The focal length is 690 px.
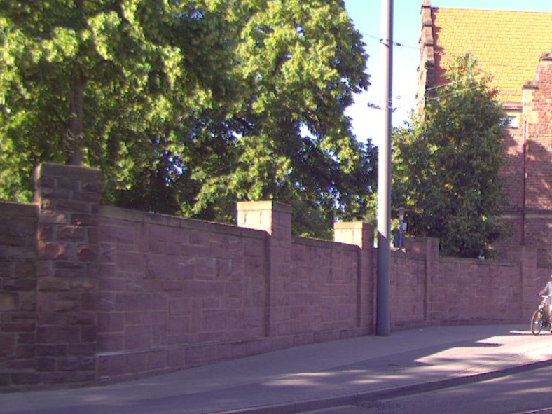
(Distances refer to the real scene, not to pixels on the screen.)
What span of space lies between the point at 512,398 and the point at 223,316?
209 inches

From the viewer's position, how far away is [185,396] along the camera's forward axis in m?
8.25

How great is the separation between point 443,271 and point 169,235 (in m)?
12.5

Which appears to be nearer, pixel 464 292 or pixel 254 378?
pixel 254 378

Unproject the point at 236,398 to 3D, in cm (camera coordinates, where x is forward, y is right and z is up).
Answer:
(827, -47, -220)

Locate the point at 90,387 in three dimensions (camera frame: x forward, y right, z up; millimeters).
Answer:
(8903, -2280, -2171)

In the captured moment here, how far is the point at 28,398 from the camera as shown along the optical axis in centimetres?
827

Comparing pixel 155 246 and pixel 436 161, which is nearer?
pixel 155 246

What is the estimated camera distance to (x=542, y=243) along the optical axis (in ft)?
135

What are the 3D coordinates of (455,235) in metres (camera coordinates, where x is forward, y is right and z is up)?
(24.40, 6.50, -0.95)

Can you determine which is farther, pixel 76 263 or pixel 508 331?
pixel 508 331

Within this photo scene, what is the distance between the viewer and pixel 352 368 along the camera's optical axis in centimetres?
1053

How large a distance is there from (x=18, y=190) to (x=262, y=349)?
4.86 m

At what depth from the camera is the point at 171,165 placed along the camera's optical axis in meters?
38.4

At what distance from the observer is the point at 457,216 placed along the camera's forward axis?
953 inches

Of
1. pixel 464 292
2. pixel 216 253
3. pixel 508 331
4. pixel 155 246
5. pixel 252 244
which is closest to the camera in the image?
pixel 155 246

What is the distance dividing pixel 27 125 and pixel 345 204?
17.0 metres

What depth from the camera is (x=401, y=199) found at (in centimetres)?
2570

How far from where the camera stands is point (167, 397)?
8.22m

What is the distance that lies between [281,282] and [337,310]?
2.71 metres

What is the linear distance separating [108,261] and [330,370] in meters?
3.51

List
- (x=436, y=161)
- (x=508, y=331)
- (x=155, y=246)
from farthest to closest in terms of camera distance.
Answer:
(x=436, y=161) → (x=508, y=331) → (x=155, y=246)

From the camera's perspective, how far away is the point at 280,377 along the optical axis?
9.67 m
